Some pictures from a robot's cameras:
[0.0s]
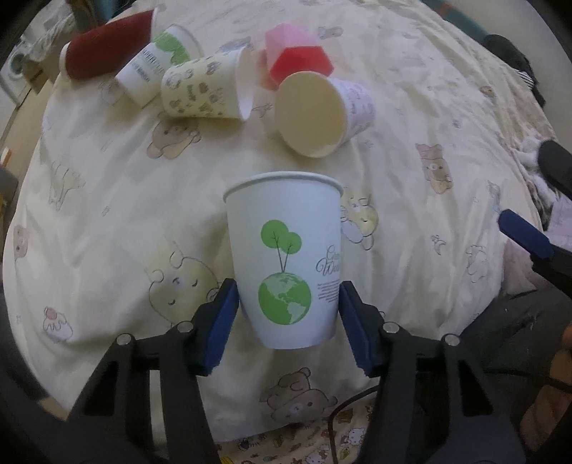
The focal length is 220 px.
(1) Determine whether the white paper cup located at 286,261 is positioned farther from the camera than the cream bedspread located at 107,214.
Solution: no
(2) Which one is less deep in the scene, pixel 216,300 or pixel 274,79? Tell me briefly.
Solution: That's pixel 216,300.
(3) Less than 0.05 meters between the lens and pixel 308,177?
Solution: no
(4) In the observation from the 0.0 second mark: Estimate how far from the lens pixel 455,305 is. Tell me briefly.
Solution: It's about 0.165 meters away.
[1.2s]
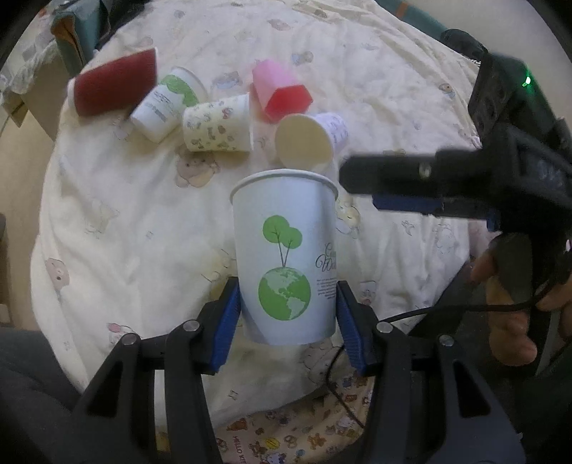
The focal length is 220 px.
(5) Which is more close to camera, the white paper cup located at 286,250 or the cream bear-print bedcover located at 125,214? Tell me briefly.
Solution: The white paper cup sits closer.
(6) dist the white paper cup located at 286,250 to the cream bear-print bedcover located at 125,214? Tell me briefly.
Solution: Approximately 0.190 meters.
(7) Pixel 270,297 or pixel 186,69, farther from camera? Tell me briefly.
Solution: It's pixel 186,69.
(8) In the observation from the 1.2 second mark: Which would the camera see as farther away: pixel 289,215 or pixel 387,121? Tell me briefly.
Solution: Pixel 387,121 is farther.
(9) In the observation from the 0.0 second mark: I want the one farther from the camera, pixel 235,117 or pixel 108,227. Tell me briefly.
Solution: The farther one is pixel 235,117.
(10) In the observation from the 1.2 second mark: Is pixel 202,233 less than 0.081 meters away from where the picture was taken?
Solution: no
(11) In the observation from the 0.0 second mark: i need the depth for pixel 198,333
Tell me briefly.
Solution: Pixel 198,333 sits about 0.073 meters away.
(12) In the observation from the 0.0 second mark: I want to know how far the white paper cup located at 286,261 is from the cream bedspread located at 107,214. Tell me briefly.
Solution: I'd say 0.147 meters.
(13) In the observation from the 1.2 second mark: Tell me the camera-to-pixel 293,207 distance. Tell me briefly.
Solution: Maybe 0.100 meters.
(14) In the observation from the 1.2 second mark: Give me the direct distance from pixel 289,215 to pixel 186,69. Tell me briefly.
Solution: 0.232 meters or so.
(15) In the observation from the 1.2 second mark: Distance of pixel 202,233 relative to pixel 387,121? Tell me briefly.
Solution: That's roughly 0.345 meters.
